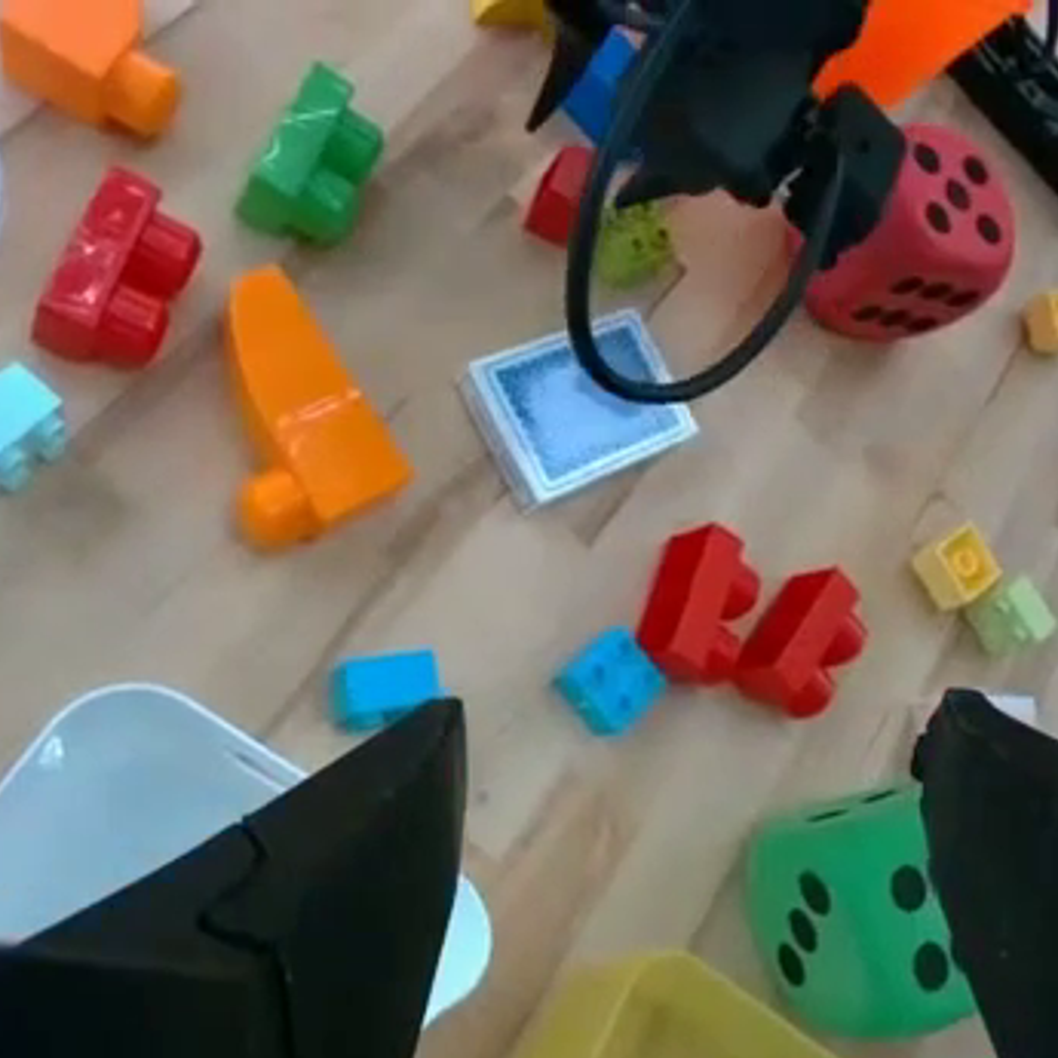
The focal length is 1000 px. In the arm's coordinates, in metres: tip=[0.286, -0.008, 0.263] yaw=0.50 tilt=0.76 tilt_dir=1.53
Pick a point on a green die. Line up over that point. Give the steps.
Green die: pixel (847, 921)
Spot straight below the gripper: (282, 814)
Error right in the image ≈ 0.194 m
Error up in the image ≈ -0.037 m
Image right, in the arm's axes = (cos(yaw), sin(yaw)) = (cos(0.50), sin(0.50)) = (0.878, 0.479)
Image up, in the arm's axes = (-sin(yaw), cos(yaw)) = (-0.479, 0.878)
Move = error right · image right + error up · image up = 0.194 · (0.878, 0.479) + (-0.037) · (-0.479, 0.878) = (0.188, 0.060) m
Target = tip + move = (0.286, -0.008) + (0.188, 0.060) = (0.474, 0.052) m
Distance to move = √(0.188² + 0.060²) = 0.197 m
Lined up to begin with (within 0.02 m)? 0.197 ≥ 0.02, so no
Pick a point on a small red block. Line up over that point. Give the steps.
Small red block: pixel (808, 639)
Spot straight below the gripper: (282, 814)
Error right in the image ≈ 0.210 m
Error up in the image ≈ 0.077 m
Image right, in the arm's axes = (cos(yaw), sin(yaw)) = (cos(0.50), sin(0.50)) = (0.878, 0.479)
Image up, in the arm's axes = (-sin(yaw), cos(yaw)) = (-0.479, 0.878)
Move = error right · image right + error up · image up = 0.210 · (0.878, 0.479) + 0.077 · (-0.479, 0.878) = (0.147, 0.168) m
Target = tip + move = (0.286, -0.008) + (0.147, 0.168) = (0.433, 0.160) m
Distance to move = √(0.147² + 0.168²) = 0.223 m
Lined up to begin with (within 0.02 m)? 0.223 ≥ 0.02, so no
